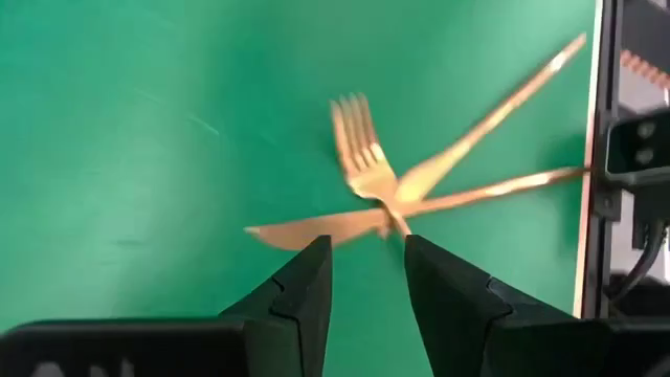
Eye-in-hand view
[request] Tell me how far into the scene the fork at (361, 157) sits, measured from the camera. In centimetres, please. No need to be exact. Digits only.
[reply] 18
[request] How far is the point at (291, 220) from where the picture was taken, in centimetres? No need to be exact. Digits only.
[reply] 16
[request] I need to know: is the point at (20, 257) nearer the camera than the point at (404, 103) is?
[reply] yes
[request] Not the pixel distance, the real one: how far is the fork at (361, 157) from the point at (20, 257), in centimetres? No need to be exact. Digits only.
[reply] 15
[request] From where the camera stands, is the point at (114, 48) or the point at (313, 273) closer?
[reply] point at (313, 273)
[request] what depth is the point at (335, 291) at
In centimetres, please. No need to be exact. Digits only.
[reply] 17
